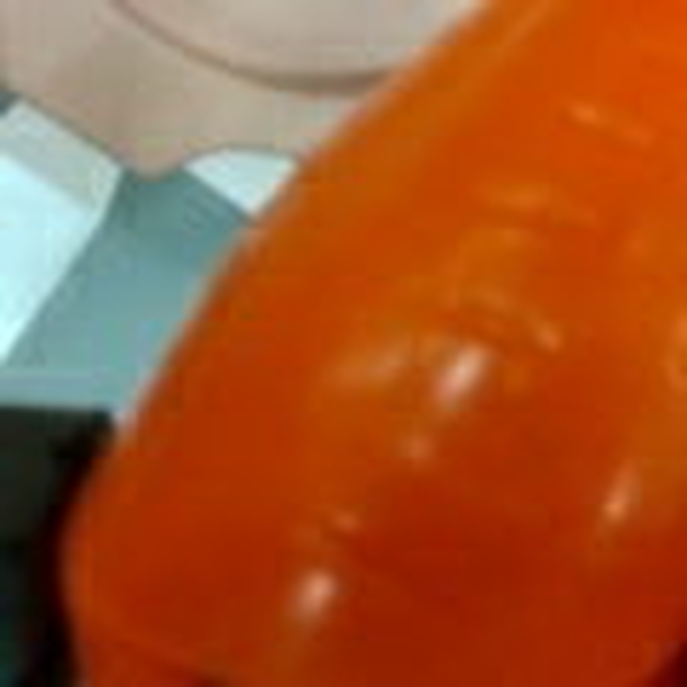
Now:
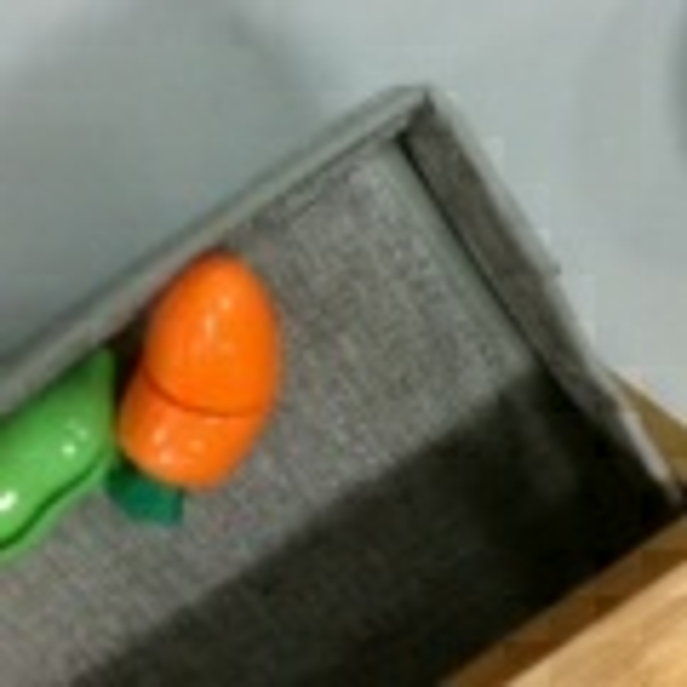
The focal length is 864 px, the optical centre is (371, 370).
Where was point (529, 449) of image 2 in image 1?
out of view
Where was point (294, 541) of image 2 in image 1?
out of view
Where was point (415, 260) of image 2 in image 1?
out of view
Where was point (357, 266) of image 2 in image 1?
out of view
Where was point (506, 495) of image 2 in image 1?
out of view
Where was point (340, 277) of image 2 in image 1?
out of view
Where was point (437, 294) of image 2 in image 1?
out of view
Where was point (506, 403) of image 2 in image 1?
out of view
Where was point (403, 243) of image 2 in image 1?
out of view
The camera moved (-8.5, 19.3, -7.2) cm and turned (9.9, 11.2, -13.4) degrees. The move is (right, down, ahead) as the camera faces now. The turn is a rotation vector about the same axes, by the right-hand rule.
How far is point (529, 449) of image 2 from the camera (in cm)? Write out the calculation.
Same point in image 1: out of view, so can't triangulate
Depth ≈ 25.6 cm
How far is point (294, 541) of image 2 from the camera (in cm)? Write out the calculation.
Same point in image 1: out of view, so can't triangulate
Depth ≈ 25.5 cm
